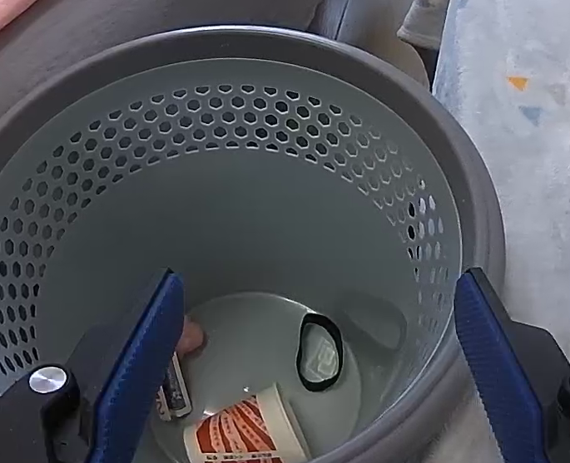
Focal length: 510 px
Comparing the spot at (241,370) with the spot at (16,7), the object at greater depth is the spot at (241,370).
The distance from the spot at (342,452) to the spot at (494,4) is 33.4 centimetres.
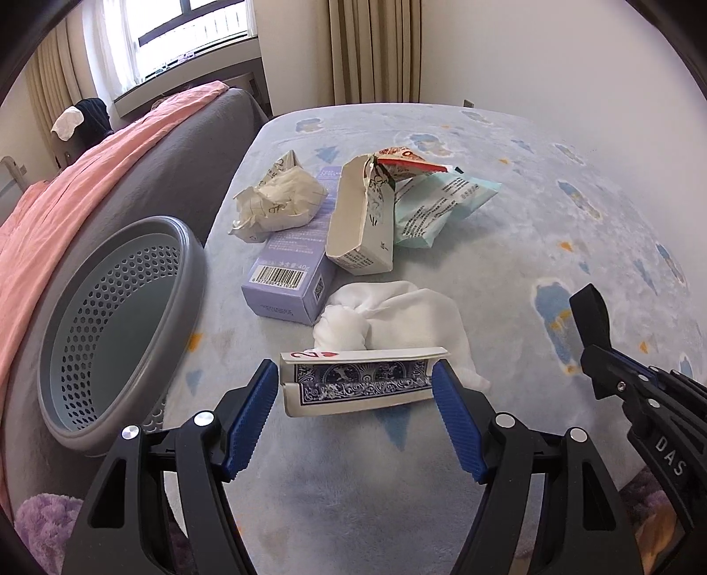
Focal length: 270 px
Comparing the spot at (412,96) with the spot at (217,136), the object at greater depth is the spot at (412,96).
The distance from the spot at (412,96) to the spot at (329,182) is 186.5 centimetres.
